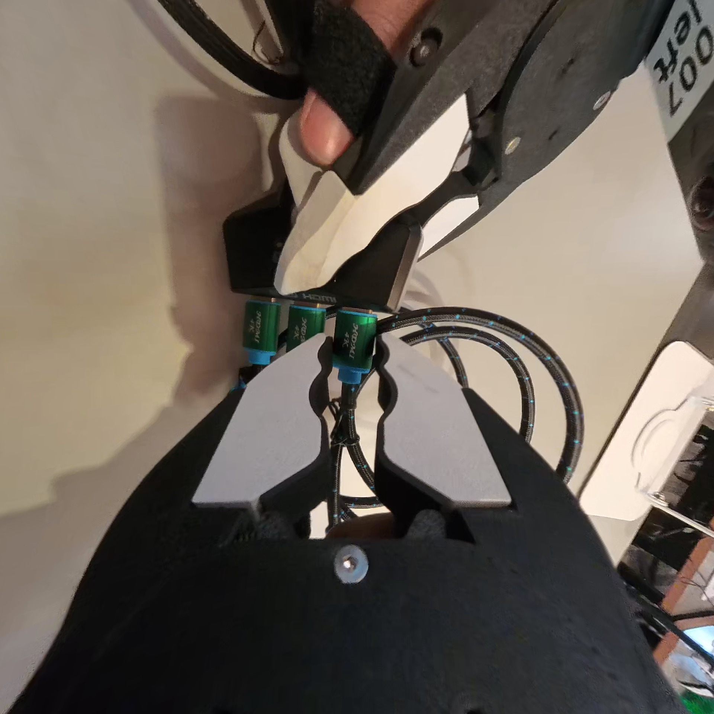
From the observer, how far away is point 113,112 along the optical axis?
5.29 inches

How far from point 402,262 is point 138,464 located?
18.8cm

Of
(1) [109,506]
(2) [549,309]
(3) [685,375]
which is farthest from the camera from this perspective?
(3) [685,375]

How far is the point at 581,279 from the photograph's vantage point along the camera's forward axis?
263 millimetres

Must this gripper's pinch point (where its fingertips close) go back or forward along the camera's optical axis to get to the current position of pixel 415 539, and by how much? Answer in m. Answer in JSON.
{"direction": "back", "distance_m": 0.088}

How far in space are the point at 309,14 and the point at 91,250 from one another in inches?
5.41

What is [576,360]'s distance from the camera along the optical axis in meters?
0.290

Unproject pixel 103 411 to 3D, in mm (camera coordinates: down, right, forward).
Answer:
(30, -138, 163)

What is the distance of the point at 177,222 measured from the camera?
6.03 inches

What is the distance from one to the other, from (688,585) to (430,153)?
5.674 ft

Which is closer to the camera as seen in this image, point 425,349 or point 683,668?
point 425,349

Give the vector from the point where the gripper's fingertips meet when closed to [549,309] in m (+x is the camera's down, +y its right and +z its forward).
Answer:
(-0.032, 0.167, 0.114)

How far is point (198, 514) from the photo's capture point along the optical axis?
0.061 m

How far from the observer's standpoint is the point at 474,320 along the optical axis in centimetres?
12.8

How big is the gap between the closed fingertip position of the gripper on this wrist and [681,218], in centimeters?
36.3

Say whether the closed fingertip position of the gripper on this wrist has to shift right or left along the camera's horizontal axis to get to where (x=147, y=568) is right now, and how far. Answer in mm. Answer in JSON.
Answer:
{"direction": "left", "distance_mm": 36}

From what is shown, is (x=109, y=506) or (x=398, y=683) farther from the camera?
(x=109, y=506)

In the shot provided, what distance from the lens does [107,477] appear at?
17.3 centimetres

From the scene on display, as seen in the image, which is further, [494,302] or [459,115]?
[494,302]

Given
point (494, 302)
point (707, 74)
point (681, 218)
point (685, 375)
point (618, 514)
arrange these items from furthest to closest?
point (618, 514) > point (685, 375) > point (681, 218) > point (494, 302) > point (707, 74)

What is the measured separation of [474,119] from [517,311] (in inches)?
7.16

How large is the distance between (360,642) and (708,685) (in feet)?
7.044

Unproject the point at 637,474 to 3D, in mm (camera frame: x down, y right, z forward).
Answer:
(150, 358, 383)

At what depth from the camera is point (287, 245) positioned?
0.118 m

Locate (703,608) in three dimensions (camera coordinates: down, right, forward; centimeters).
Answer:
(99.2, 136.4, 118.0)

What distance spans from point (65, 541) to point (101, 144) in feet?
0.700

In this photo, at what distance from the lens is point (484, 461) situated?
7.1cm
